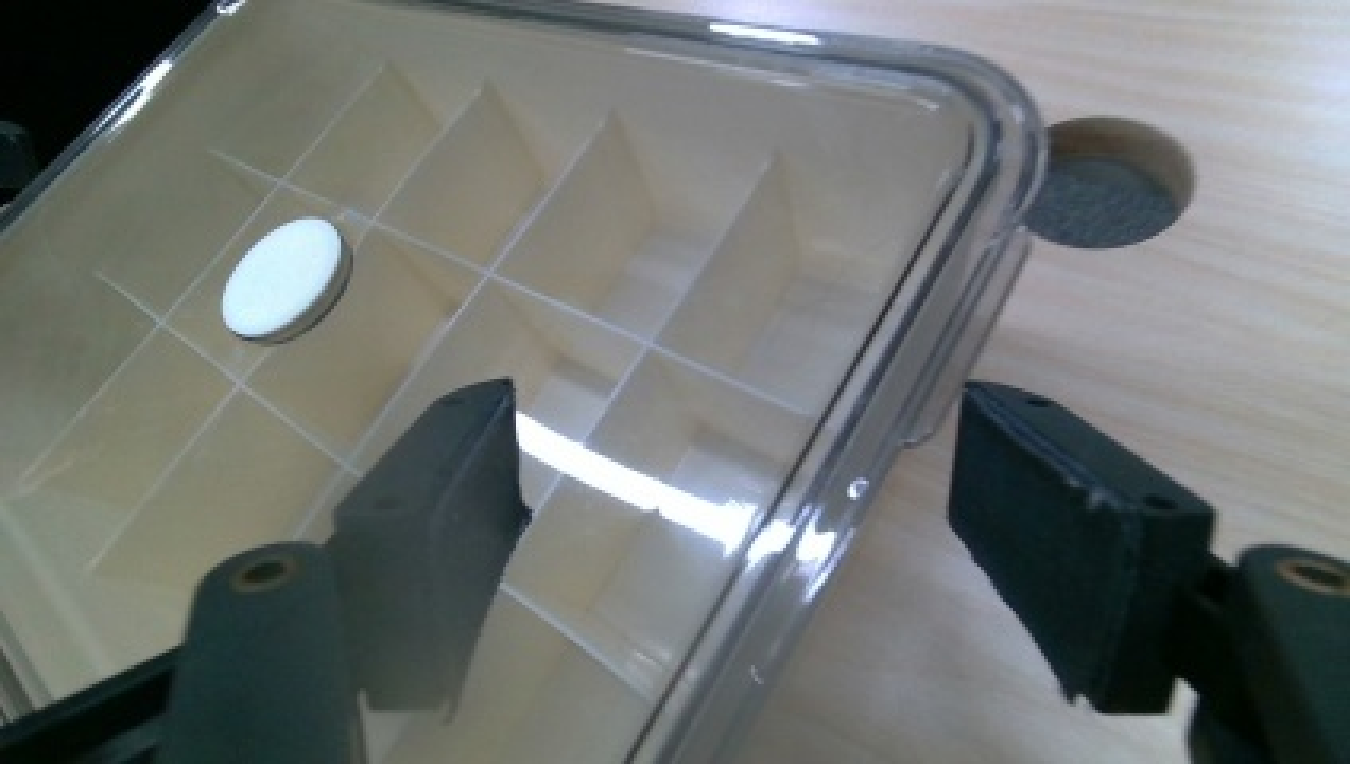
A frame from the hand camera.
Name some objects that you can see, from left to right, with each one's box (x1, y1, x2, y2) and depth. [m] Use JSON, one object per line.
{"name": "clear plastic compartment box", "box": [0, 0, 1041, 761], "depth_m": 0.183}
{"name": "white round disc", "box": [220, 216, 350, 341], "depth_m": 0.165}

